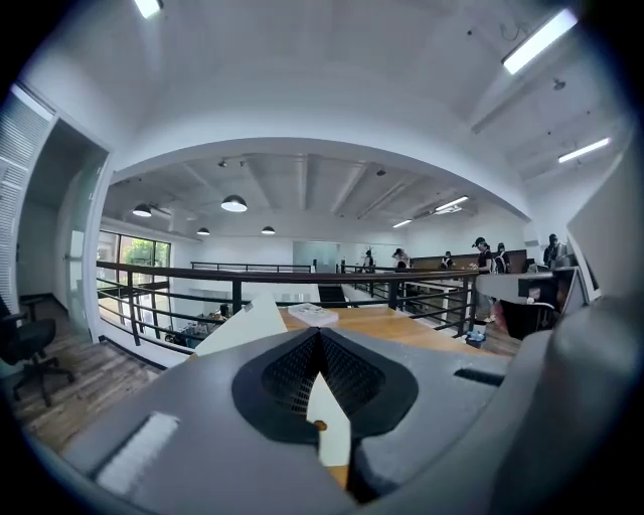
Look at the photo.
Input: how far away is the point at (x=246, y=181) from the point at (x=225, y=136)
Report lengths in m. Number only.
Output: 3.629
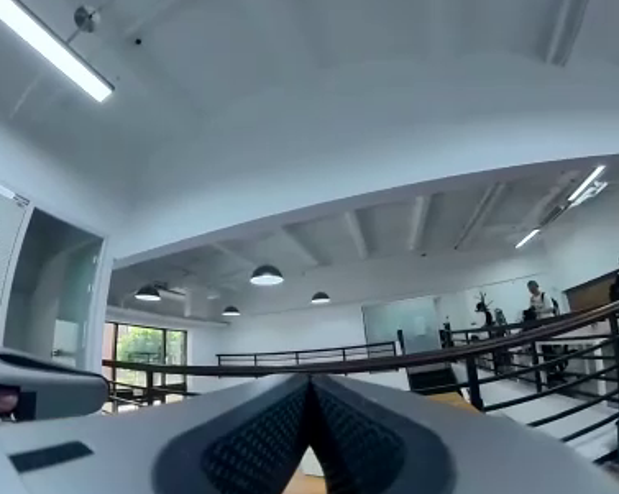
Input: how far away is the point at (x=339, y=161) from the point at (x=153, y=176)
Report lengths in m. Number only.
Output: 2.430
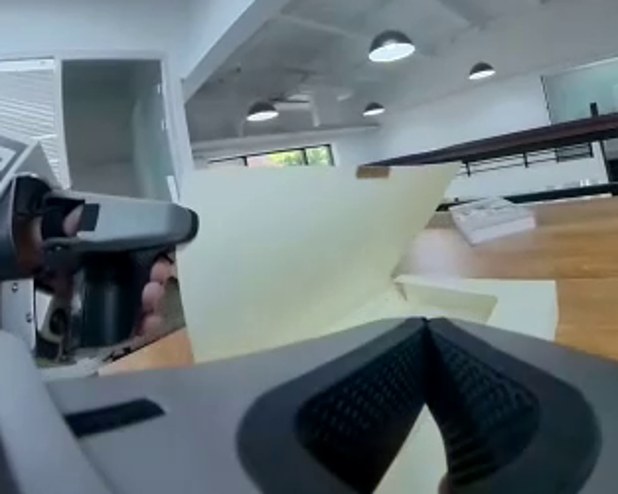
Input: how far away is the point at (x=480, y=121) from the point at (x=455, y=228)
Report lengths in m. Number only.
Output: 6.194
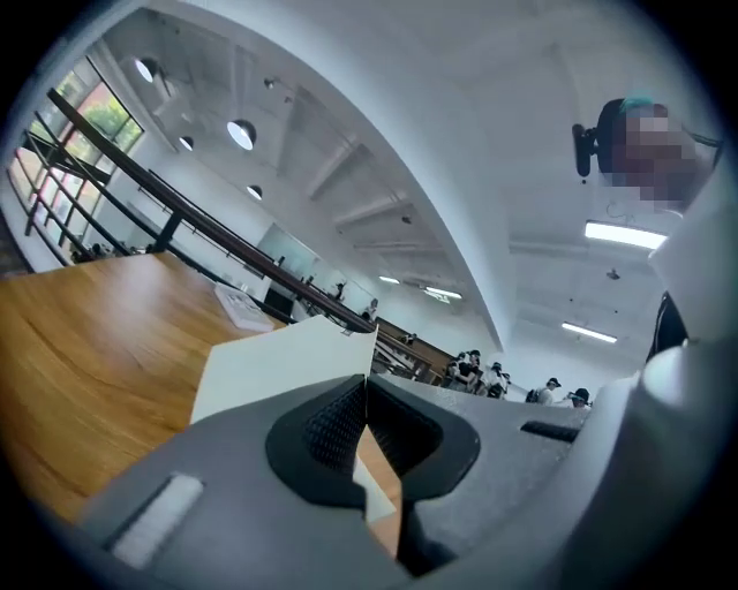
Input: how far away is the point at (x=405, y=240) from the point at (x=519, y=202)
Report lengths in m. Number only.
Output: 3.274
